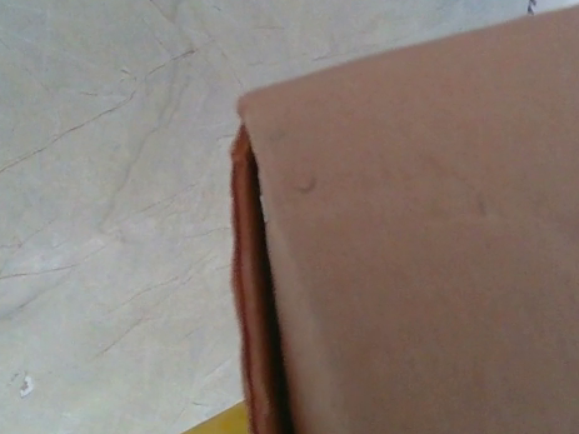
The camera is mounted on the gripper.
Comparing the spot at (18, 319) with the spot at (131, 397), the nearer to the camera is the spot at (18, 319).
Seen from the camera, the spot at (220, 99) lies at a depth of 0.242 meters.
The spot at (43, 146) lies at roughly 0.183 meters from the camera.
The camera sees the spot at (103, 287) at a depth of 0.221 meters.
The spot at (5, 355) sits 0.195 meters from the camera.
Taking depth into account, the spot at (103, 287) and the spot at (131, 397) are 0.071 meters apart.
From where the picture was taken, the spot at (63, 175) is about 0.192 meters away.
